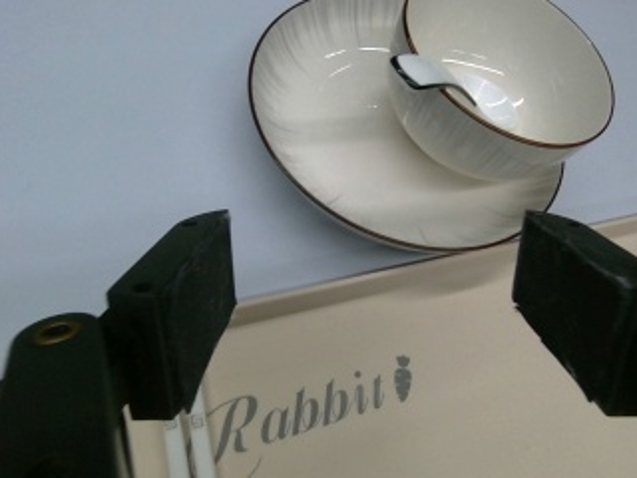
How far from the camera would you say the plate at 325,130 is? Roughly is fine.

24 centimetres

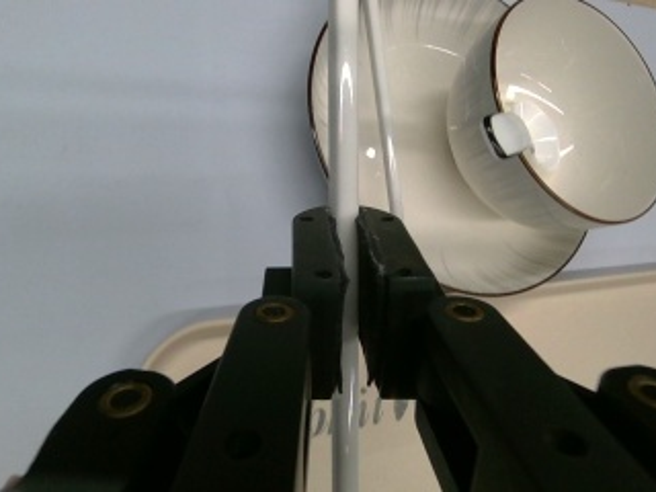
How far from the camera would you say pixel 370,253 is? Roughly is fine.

9 centimetres

